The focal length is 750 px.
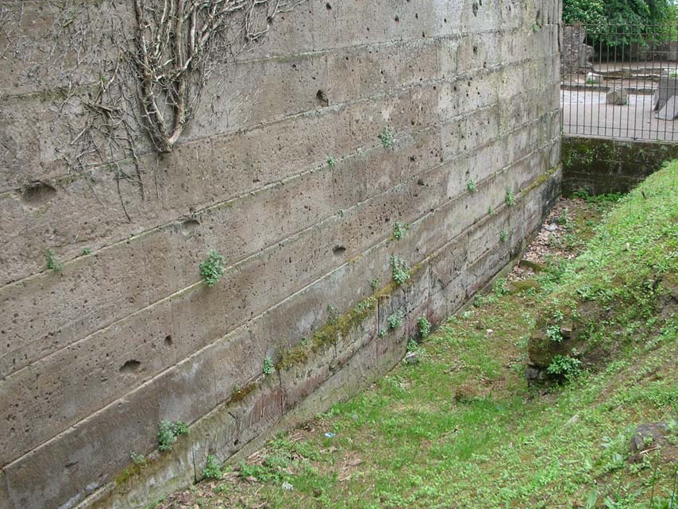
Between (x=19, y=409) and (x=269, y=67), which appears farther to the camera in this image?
(x=269, y=67)

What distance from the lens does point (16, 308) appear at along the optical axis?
3909 mm

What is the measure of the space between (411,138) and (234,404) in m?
3.27

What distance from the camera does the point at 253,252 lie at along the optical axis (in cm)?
547

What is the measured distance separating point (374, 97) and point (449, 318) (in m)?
2.84

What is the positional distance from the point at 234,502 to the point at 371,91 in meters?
3.59

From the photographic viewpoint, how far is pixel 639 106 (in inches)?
642

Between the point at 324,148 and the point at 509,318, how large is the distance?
346 centimetres

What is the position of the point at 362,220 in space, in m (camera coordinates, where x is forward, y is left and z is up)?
(6.68, -0.21, 0.30)

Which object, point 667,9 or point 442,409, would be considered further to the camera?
point 667,9

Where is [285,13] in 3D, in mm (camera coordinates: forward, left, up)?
(5451, 390, 1756)

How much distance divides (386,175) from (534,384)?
2.29m

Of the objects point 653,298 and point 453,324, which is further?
point 453,324

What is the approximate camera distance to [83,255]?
13.9ft

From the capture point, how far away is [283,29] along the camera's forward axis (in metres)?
5.46

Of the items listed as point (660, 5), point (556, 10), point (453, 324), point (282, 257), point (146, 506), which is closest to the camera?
point (146, 506)

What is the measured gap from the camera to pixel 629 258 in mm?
6950

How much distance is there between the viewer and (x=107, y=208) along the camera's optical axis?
4.34 metres

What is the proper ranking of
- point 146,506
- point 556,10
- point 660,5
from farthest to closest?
1. point 660,5
2. point 556,10
3. point 146,506

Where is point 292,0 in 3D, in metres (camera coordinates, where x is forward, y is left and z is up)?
(5.49, 0.34, 1.86)

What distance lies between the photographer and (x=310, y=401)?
620 cm

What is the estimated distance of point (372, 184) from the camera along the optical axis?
267 inches

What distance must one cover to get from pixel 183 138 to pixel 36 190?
1.08 m
